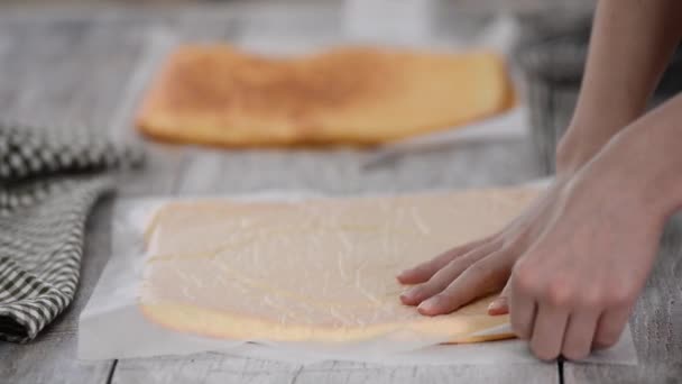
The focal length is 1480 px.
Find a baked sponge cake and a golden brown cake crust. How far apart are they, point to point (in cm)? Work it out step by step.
Baked sponge cake: at (314, 264), depth ≈ 105.7 cm
Golden brown cake crust: at (319, 96), depth ≈ 140.3 cm
Gap in the image plane ≈ 14.2 cm
Depth gap = 140.3 − 105.7 = 34.6 cm
Straight-line distance = √(gap in the image plane² + depth gap²) = √(14.2² + 34.6²) = 37.4 cm
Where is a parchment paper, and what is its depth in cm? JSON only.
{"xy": [155, 340], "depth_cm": 97.6}
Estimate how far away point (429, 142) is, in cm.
133.0
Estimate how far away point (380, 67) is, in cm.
146.3
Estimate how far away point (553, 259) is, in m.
0.88
